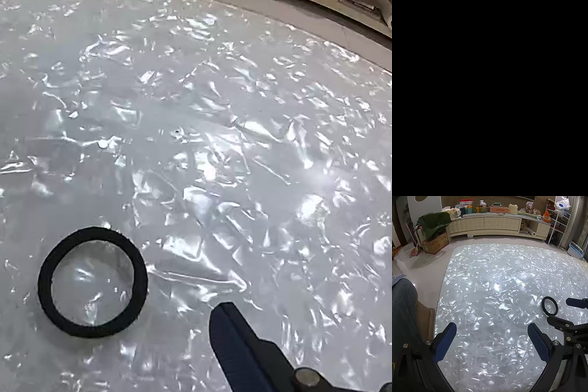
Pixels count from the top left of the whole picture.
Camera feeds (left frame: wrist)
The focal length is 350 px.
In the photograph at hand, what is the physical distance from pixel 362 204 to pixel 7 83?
251mm

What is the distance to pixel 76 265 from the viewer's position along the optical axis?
5.99 inches

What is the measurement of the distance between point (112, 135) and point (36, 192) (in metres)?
0.06

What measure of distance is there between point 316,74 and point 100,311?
245 mm

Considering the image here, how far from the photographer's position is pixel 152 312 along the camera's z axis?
14.9 cm

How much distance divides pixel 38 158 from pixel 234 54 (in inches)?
6.70

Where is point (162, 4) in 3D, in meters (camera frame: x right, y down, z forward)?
(-0.020, -0.175, 0.279)

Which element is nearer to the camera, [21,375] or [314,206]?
[21,375]

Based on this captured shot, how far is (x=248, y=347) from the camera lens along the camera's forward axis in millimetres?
86

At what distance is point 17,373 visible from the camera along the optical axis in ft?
0.40

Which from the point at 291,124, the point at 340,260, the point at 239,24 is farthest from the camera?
the point at 239,24

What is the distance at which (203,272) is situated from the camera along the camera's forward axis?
16.4cm

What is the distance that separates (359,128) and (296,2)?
1286 mm

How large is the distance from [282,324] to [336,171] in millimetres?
108

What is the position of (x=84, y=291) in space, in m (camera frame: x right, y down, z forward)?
(-0.050, 0.044, 0.147)

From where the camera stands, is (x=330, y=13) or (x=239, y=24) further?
(x=330, y=13)

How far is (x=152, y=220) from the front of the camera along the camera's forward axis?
0.17 metres

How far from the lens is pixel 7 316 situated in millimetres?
132

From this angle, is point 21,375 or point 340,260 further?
point 340,260

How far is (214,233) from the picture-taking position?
6.89 inches

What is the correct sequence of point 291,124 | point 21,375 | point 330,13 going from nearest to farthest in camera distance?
point 21,375
point 291,124
point 330,13

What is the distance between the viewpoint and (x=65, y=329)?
13.4cm

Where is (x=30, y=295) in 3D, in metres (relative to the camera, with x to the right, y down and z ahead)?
(-0.075, 0.047, 0.140)
